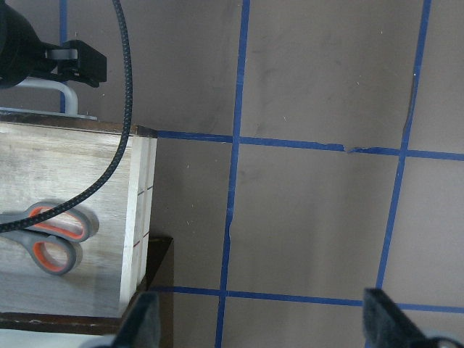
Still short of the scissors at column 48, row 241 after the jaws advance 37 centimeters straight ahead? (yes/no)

no

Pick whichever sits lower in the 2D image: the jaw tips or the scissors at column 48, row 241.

the jaw tips

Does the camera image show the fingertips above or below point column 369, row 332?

above

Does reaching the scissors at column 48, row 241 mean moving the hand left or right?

left

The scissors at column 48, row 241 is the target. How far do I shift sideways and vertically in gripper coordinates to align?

left: 21.4 centimeters, down: 3.5 centimeters

